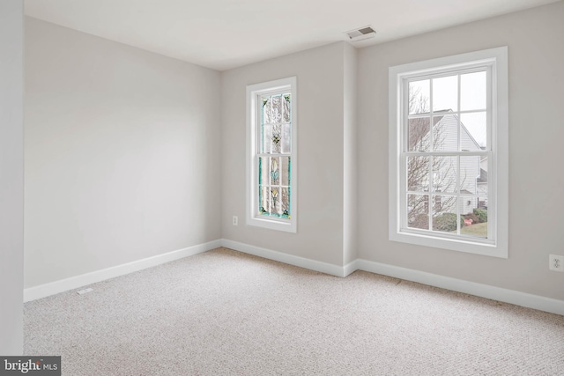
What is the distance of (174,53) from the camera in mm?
3840

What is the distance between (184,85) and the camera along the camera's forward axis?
13.6ft

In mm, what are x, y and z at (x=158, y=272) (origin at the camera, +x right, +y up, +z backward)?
(-1364, -932, -3656)

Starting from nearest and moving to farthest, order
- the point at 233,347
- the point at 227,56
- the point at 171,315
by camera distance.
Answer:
the point at 233,347, the point at 171,315, the point at 227,56

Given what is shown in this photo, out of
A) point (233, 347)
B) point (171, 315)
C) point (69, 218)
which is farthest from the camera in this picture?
point (69, 218)

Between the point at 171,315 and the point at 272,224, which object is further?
the point at 272,224

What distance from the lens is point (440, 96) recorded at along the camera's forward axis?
3281 millimetres

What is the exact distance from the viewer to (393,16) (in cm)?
289

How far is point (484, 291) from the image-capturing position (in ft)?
9.80

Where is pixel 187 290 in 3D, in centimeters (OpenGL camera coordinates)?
(-90, -97, -316)

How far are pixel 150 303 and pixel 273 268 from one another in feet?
4.62

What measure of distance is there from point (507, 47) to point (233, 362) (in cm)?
326

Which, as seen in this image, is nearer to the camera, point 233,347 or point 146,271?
point 233,347

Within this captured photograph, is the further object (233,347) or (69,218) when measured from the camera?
(69,218)

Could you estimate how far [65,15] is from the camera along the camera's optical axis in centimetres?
285

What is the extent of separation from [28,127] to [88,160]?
0.56 metres

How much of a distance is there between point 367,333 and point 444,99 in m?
2.32

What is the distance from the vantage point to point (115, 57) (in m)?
3.47

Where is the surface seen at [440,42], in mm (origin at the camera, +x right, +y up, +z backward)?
(1505, 1383, -3156)

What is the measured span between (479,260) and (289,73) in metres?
2.78

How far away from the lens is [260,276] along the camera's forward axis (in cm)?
355

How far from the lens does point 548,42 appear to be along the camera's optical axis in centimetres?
267

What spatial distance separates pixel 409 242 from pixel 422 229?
0.65 ft
